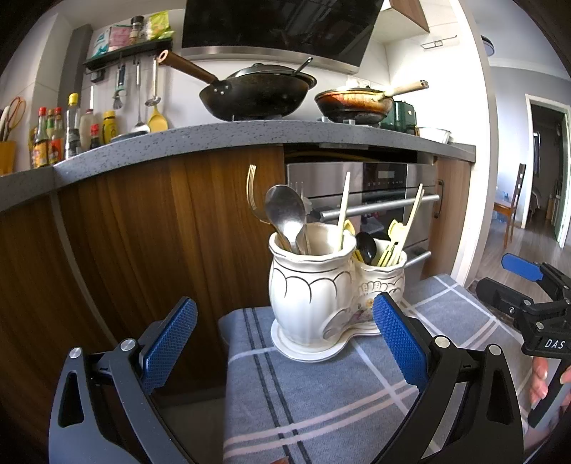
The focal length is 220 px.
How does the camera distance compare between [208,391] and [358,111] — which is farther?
[358,111]

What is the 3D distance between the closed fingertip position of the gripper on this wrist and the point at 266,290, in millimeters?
377

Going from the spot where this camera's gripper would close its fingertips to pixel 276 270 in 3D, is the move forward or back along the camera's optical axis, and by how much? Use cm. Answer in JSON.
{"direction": "forward", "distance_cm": 8.0}

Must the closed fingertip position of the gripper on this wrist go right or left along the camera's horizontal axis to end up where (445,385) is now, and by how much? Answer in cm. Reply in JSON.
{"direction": "right", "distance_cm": 4.9}

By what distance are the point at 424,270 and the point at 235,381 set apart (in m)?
0.887

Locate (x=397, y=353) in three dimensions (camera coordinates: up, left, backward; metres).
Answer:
(-0.052, -0.049, -0.078)

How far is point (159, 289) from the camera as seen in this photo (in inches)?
15.24

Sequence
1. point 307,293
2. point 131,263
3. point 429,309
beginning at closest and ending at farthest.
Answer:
point 307,293 → point 429,309 → point 131,263

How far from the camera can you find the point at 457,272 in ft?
3.175

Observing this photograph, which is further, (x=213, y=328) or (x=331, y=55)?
(x=331, y=55)

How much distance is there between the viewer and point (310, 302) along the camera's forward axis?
19.2 cm

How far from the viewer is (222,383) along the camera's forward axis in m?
0.562

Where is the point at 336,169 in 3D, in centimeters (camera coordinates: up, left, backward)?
(14.9, -11.4, -46.6)

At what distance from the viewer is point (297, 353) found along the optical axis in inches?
9.13

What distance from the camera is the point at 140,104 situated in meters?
0.619

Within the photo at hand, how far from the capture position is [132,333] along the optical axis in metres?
0.385

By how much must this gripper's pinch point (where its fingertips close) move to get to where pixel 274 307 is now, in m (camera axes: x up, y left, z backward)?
(-0.039, 0.011, -0.090)

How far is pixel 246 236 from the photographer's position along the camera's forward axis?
0.432 metres

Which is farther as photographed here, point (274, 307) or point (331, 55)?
point (331, 55)

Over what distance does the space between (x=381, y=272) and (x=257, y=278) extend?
12.16 inches

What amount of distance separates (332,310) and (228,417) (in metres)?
0.165

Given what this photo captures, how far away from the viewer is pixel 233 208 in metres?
0.402

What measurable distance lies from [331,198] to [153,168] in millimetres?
372

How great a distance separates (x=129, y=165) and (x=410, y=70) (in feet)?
4.891

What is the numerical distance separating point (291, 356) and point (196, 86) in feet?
3.229

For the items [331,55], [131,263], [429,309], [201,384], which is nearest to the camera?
[429,309]

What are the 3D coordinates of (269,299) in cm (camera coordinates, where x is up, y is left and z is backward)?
(-15.0, 3.9, -50.4)
